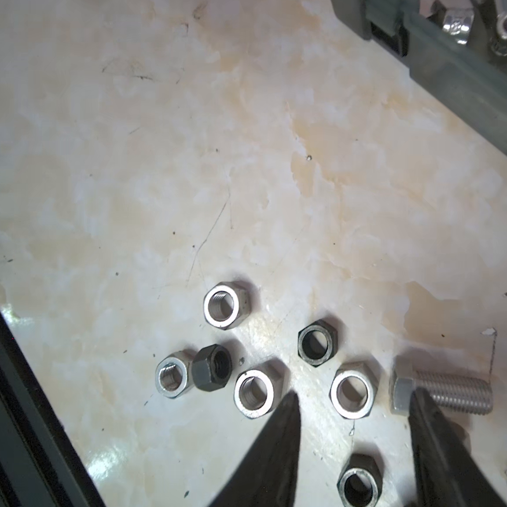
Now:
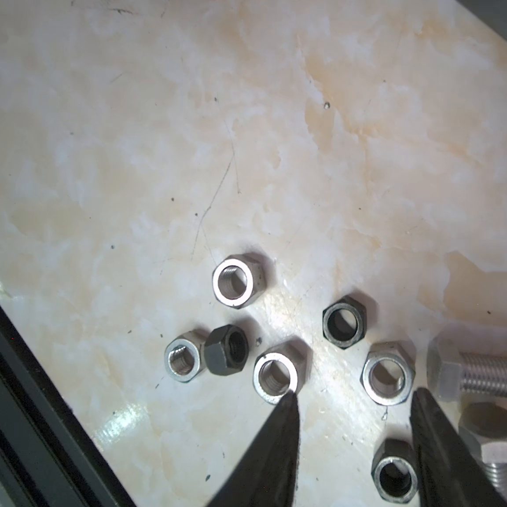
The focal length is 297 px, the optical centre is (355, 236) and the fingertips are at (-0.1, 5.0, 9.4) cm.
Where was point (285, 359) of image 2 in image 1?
[263, 376]
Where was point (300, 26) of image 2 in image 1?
[290, 94]
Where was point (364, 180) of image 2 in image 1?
[338, 220]
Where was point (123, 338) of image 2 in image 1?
[119, 357]
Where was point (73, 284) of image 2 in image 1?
[77, 307]
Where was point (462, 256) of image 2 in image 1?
[419, 286]
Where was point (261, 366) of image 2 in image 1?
[242, 382]
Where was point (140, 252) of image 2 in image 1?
[141, 278]
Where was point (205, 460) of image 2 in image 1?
[185, 476]
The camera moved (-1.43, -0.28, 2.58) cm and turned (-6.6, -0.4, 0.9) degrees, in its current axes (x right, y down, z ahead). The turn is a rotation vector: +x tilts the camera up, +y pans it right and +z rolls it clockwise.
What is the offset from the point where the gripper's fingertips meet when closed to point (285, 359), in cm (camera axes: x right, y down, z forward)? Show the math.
In image 1: (263, 376)
Lens distortion: small
Without the rotation = (263, 376) rotated by (6.6, 0.4, -0.9) degrees = (271, 337)
Disparity in y = 337 - 359 = -22 px
Pixels from centre = 337 - 236 = 101 px
Depth = (focal length × move down - pixels from centre × move ahead) / disparity = (297 × (-0.28) - 101 × 2.58) / (-22) = (-83.16 - 260.58) / (-22) = -343.74 / (-22) = 15.6 cm
Right of the camera ≈ -3.7 cm
Down from the camera ≈ 6.1 cm
From the fingertips = (right, down, depth) - fingertips = (-3.7, 6.1, 15.6) - (-0.1, 5.0, 9.4) = (-3.6, 1.1, 6.2) cm
Between the fingers? no
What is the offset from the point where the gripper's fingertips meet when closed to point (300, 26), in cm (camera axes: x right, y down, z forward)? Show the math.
In image 1: (290, 94)
Lens distortion: small
Without the rotation = (290, 94) rotated by (6.6, 0.4, -0.9) degrees = (285, 51)
Disparity in y = 51 - 26 = 25 px
Pixels from centre = 51 - 236 = -185 px
Depth = (focal length × move down - pixels from centre × move ahead) / disparity = (297 × (-0.28) - (-185) × 2.58) / 25 = (-83.16 - (-477.3)) / 25 = 394.14 / 25 = 15.8 cm
Right of the camera ≈ -2.9 cm
Down from the camera ≈ -10.5 cm
From the fingertips = (right, down, depth) - fingertips = (-2.9, -10.5, 15.8) - (-0.1, 5.0, 9.4) = (-2.8, -15.5, 6.4) cm
Between the fingers? no
